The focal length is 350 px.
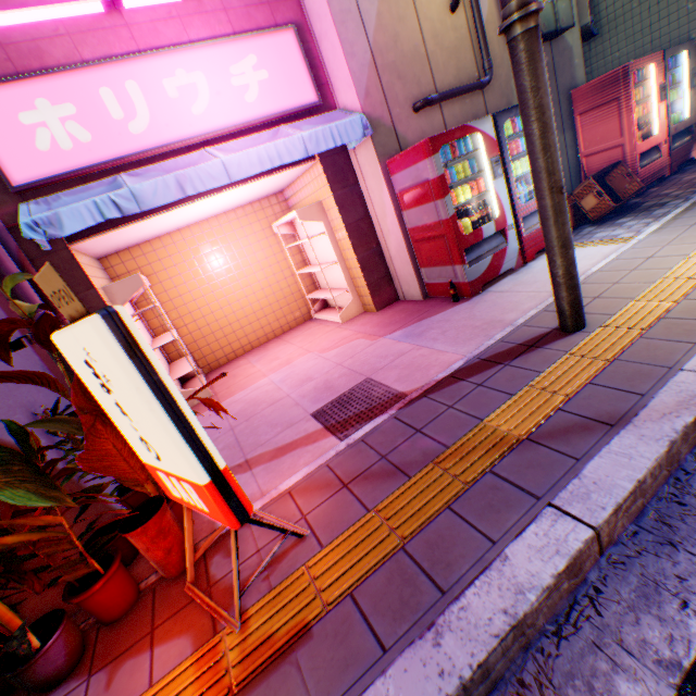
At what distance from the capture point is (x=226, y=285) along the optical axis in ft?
21.5

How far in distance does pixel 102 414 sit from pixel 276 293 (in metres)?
5.22

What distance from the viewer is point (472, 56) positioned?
210 inches

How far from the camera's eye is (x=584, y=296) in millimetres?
3635

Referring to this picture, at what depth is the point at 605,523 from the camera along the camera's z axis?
5.29 feet

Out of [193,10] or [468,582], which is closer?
[468,582]

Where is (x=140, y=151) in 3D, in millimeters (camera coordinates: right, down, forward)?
(-2361, -2238, 3967)

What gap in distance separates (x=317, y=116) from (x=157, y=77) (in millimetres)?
1925

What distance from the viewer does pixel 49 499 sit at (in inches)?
67.5

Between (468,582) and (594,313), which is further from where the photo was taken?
(594,313)

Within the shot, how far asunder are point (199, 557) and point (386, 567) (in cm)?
137

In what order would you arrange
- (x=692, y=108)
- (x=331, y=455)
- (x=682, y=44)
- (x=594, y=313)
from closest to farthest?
(x=331, y=455), (x=594, y=313), (x=682, y=44), (x=692, y=108)

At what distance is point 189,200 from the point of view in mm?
4508

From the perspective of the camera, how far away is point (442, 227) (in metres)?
4.59

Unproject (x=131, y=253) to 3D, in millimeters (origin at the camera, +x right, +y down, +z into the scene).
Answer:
(-3616, -1568, 5801)

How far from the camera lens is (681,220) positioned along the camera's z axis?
14.7 ft

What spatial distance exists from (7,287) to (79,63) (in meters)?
3.29

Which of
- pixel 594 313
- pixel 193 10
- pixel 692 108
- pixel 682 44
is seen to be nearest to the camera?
pixel 594 313

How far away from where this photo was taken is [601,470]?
1.83m

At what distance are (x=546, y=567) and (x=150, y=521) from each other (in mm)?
2181

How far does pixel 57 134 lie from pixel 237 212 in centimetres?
301

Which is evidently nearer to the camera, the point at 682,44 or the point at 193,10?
the point at 193,10

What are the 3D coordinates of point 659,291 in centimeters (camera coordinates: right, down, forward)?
(281, -51, 314)
